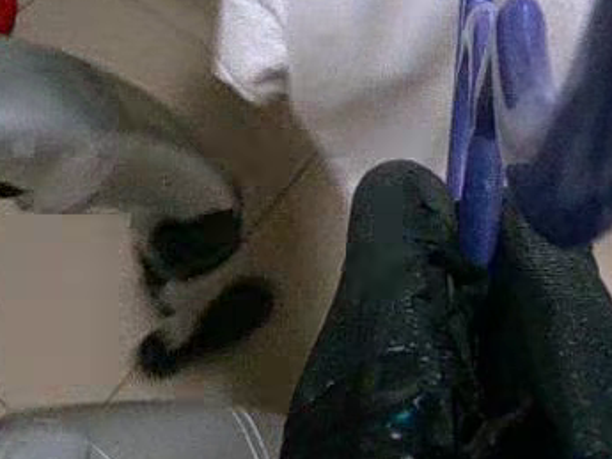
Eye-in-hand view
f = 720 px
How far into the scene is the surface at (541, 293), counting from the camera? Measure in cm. 6.7 centimetres
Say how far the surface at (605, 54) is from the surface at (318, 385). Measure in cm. 3.6 centimetres
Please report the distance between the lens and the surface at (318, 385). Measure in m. 0.064 metres
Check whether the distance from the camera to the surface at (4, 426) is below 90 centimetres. Yes
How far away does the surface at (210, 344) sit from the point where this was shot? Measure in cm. 95.0 centimetres
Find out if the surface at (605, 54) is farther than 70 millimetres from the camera No
